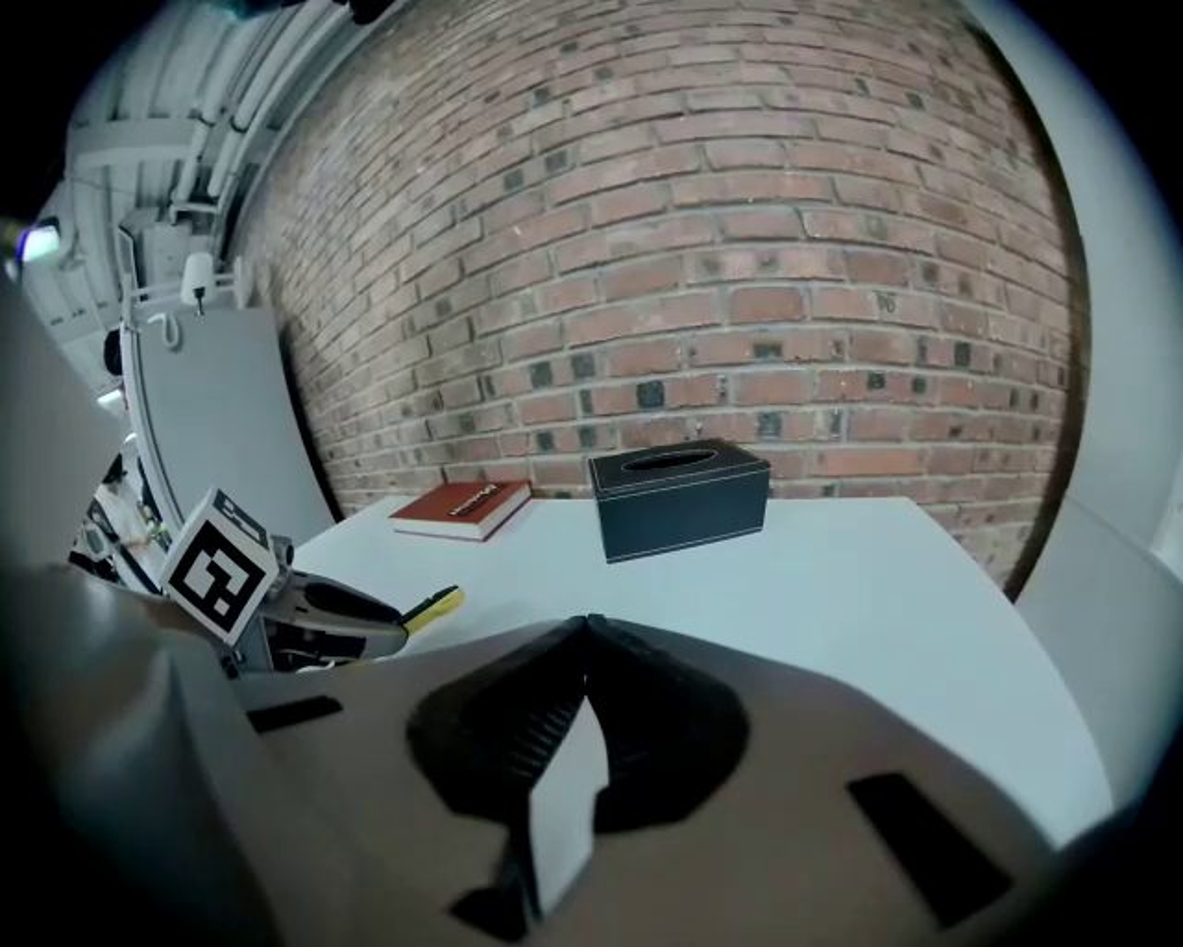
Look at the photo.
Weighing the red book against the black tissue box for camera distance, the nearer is the black tissue box.
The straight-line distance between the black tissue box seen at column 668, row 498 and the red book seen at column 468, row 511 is 12.8 inches.
